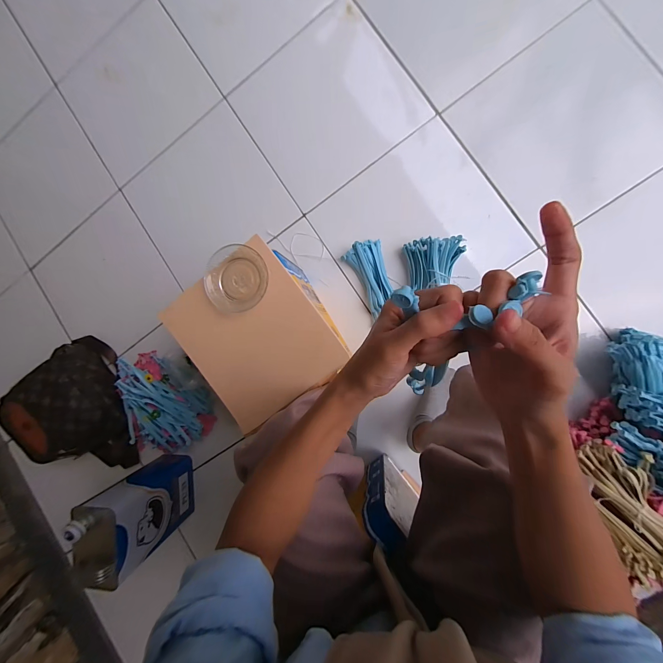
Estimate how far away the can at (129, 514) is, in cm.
67.6
